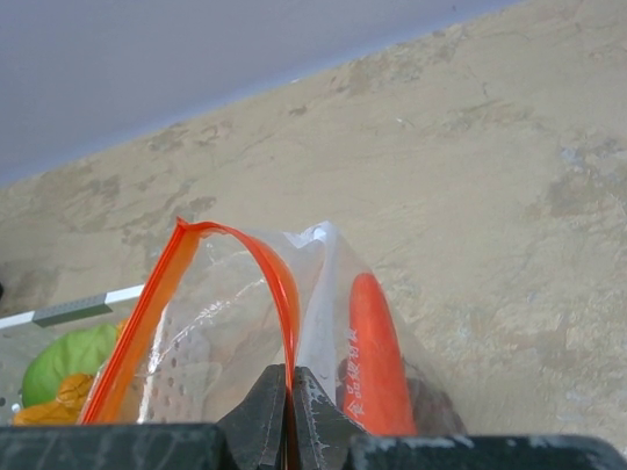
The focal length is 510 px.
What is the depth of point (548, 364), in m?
0.330
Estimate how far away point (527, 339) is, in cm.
34.5
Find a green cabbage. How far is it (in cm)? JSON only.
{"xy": [80, 349], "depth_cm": 38.1}
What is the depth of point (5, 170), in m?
0.817
